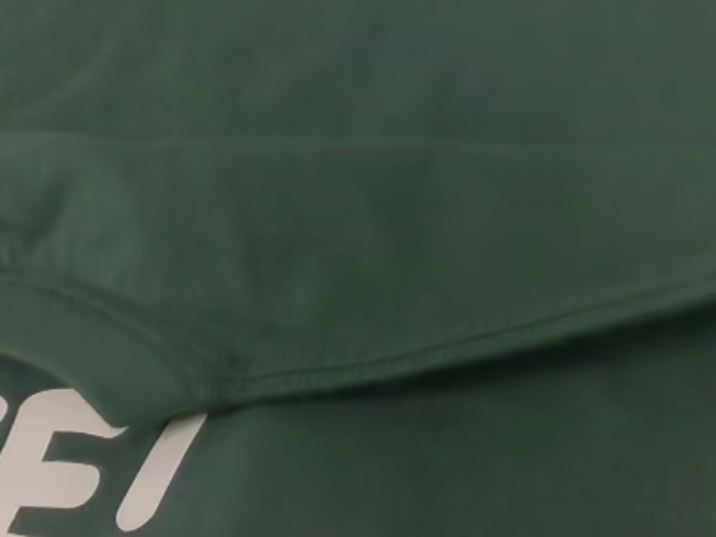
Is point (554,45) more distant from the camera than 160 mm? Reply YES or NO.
YES.
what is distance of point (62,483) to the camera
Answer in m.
0.266 m.
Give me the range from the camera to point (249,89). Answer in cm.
34.4 cm.
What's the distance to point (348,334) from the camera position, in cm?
27.4 cm.
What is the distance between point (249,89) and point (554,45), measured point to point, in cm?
9.4 cm.
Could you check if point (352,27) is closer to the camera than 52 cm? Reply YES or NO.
YES.
